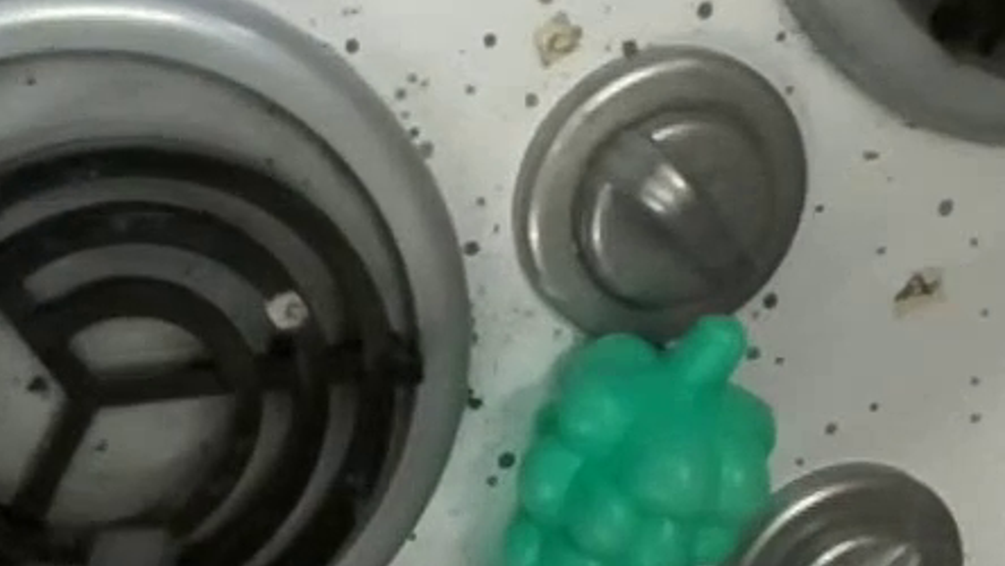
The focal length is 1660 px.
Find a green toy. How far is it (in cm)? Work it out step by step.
Location: (641, 487)
Opposite edges: (519, 478), (741, 529)
Size in the image = √((741 - 519)² + (529 - 478)²) = 228 px
Real size ≈ 4.1 cm
Depth = focal length · real size / size in the image = 1660 · 4.1 / 228 = 29.9 cm
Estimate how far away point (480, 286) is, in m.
0.304
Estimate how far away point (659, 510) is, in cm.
29.4
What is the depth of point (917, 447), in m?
0.338
